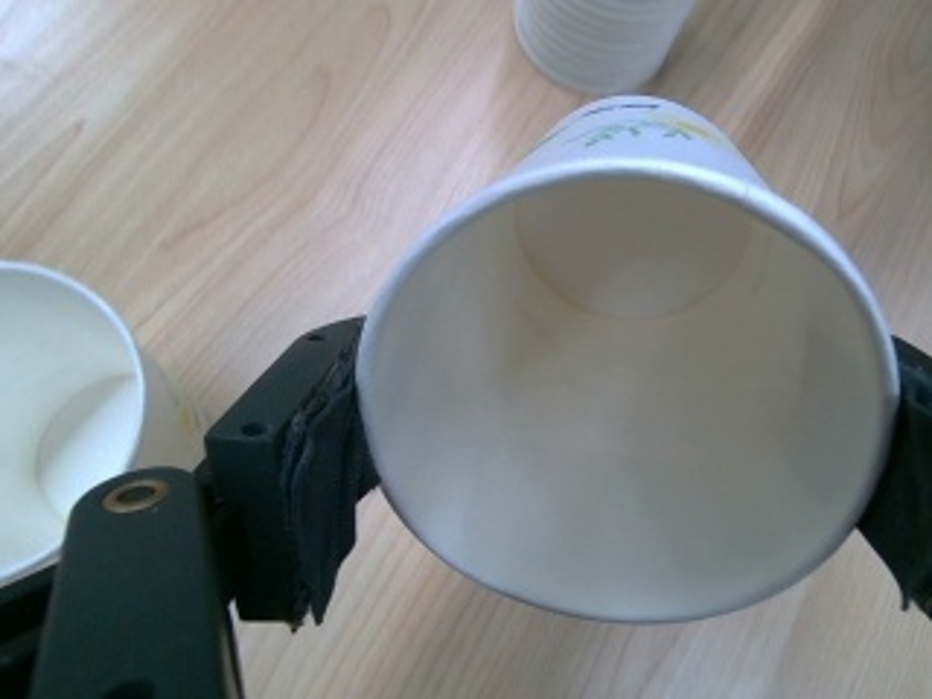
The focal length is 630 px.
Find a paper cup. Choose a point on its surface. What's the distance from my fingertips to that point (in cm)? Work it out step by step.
Where the fingertips would meet: at (584, 385), depth ≈ 11.2 cm
Paper cup: at (627, 365), depth ≈ 13.3 cm
Forward = object depth − fingertip depth = 13.3 − 11.2 = 2.1 cm
Right of the fingertips ≈ 1.1 cm
Down from the fingertips ≈ -0.3 cm
Distance = √(forward² + right² + down²) = √(2.1² + 1.1² + (-0.3)²) = 2.4 cm
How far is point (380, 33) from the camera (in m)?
0.272
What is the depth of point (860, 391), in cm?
8.1
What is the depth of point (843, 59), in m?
0.306
